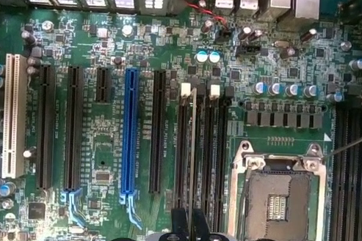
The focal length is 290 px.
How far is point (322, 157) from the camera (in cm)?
21.9
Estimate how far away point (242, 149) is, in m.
0.22
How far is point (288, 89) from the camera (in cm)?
21.9
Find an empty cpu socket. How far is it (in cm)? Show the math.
Position in the image: (276, 203)
Endpoints: (230, 192), (324, 196)
Size in the image = √((324 - 230)² + (196 - 192)²) = 94 px
True size ≈ 7.6 cm
Distance from the camera = focal length × true size / size in the image = 290 × 7.6 / 94 = 23.4 cm
